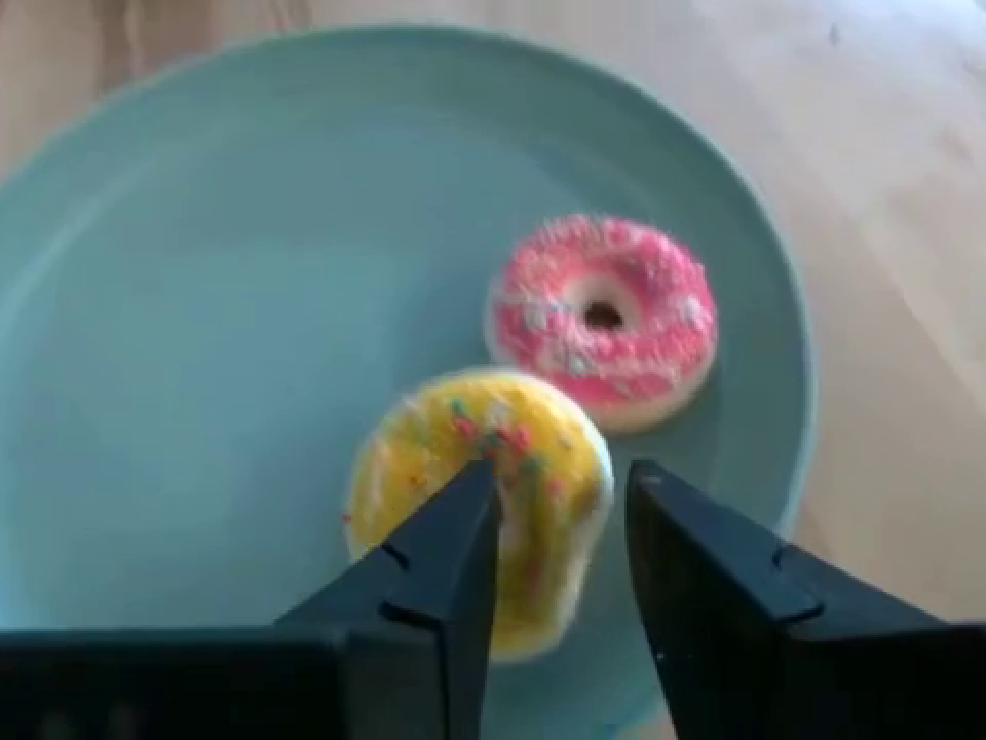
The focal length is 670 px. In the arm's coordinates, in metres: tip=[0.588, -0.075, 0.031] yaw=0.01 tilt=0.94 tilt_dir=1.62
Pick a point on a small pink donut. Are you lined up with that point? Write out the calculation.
Small pink donut: at (602, 321)
Where the gripper would land if it went straight down: (570, 486)
Gap right in the image ≈ 0.008 m
Gap up in the image ≈ 0.039 m
Image right, in the arm's axes = (cos(yaw), sin(yaw)) = (cos(0.01), sin(0.01)) = (1.000, 0.010)
Image up, in the arm's axes = (-sin(yaw), cos(yaw)) = (-0.010, 1.000)
Move = gap right × image right + gap up × image up = 0.008 × (1.000, 0.010) + 0.039 × (-0.010, 1.000) = (0.008, 0.039) m
Goal = tip + move = (0.588, -0.075) + (0.008, 0.039) = (0.596, -0.036) m
Distance to move = √(0.008² + 0.039²) = 0.040 m
Lined up (within 0.02 m)? 0.040 ≥ 0.02, so no
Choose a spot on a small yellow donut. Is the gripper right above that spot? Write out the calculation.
Small yellow donut: at (543, 457)
Where the gripper would land if it went straight down: (570, 486)
Gap right in the image ≈ -0.005 m
Gap up in the image ≈ 0.002 m
Image right, in the arm's axes = (cos(yaw), sin(yaw)) = (cos(0.01), sin(0.01)) = (1.000, 0.010)
Image up, in the arm's axes = (-sin(yaw), cos(yaw)) = (-0.010, 1.000)
Move = gap right × image right + gap up × image up = -0.005 × (1.000, 0.010) + 0.002 × (-0.010, 1.000) = (-0.005, 0.002) m
Goal = tip + move = (0.588, -0.075) + (-0.005, 0.002) = (0.583, -0.073) m
Distance to move = √((-0.005)² + 0.002²) = 0.005 m
Lined up (within 0.02 m)? 0.005 < 0.02, so yes
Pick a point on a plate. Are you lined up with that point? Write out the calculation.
Plate: at (144, 309)
Where the gripper would land if it went straight down: (570, 486)
Gap right in the image ≈ -0.095 m
Gap up in the image ≈ 0.052 m
Image right, in the arm's axes = (cos(yaw), sin(yaw)) = (cos(0.01), sin(0.01)) = (1.000, 0.010)
Image up, in the arm's axes = (-sin(yaw), cos(yaw)) = (-0.010, 1.000)
Move = gap right × image right + gap up × image up = -0.095 × (1.000, 0.010) + 0.052 × (-0.010, 1.000) = (-0.096, 0.051) m
Goal = tip + move = (0.588, -0.075) + (-0.096, 0.051) = (0.492, -0.024) m
Distance to move = √((-0.096)² + 0.051²) = 0.109 m
Lined up (within 0.02 m)? 0.109 ≥ 0.02, so no
